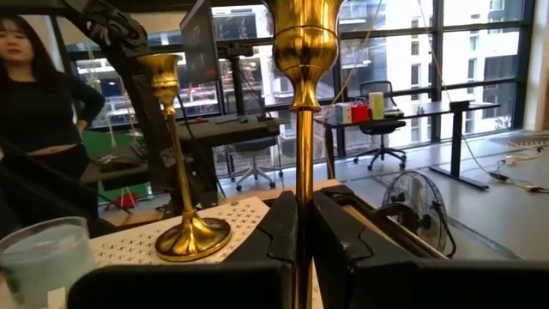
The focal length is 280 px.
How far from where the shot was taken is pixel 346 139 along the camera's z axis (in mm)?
3325

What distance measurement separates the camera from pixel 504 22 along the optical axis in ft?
12.235

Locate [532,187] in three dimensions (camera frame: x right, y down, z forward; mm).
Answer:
(2158, 279, 2347)

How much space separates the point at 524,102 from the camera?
385.6cm

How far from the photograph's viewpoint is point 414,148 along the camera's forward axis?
11.813 feet

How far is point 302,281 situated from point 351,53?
3.494m

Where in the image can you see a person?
(34, 103)

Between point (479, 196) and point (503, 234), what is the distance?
56.3 centimetres

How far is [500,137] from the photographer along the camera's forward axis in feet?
11.909

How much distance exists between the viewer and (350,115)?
7.549 feet

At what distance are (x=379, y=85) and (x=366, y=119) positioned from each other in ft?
3.896

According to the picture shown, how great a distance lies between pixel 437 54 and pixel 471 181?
1.883 meters

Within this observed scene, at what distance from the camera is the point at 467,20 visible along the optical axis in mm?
3587

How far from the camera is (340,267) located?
65 millimetres

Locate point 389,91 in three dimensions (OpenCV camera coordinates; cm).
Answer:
(130.8, -76.1, 331.3)

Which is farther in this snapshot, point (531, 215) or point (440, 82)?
point (440, 82)

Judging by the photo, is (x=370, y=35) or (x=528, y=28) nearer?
(x=370, y=35)

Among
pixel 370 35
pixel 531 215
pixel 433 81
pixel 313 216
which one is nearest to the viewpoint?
pixel 313 216
